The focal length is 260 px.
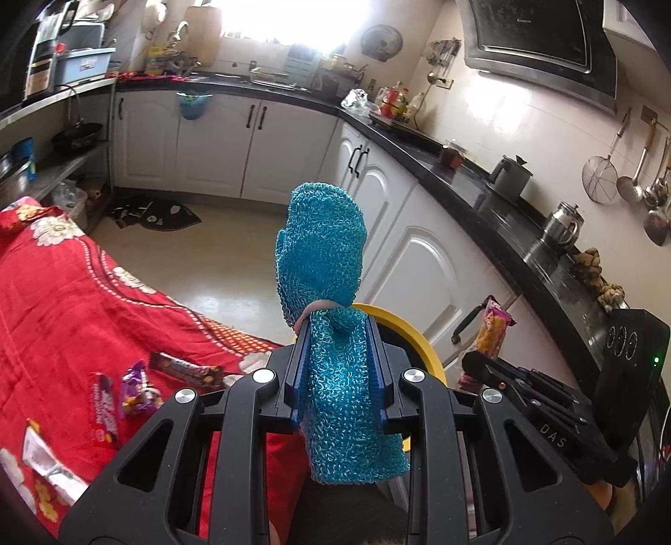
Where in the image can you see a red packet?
[103, 413]

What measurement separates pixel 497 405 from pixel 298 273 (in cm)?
10.2

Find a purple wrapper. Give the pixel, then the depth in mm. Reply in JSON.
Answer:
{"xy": [136, 384], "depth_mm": 168}

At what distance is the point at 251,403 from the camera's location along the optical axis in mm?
64

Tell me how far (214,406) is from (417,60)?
216.8 centimetres

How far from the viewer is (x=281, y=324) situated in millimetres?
1003

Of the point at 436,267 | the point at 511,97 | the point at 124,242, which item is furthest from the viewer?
the point at 124,242

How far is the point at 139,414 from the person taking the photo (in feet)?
0.510

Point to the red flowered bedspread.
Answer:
(84,302)

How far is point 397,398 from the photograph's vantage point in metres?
0.071

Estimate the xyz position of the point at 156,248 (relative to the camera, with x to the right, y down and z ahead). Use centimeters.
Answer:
(-86.1, -8.8, 102.5)

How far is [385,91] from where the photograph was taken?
1329 millimetres

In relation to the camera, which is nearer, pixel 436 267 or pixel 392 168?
pixel 436 267

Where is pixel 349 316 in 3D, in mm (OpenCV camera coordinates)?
(6, 22, 115)

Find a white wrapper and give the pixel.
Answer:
(46, 461)

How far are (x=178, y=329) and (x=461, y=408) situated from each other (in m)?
0.295

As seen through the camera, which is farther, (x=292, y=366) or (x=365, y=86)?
(x=365, y=86)

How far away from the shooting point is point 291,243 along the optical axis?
12.8cm

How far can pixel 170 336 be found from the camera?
0.241 meters

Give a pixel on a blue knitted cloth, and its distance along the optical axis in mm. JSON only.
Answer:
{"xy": [325, 268], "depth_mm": 123}

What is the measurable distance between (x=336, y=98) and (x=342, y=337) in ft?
5.726

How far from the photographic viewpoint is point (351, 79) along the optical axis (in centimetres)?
139.8

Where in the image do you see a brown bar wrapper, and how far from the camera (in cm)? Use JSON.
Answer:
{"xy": [187, 369], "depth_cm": 21.4}
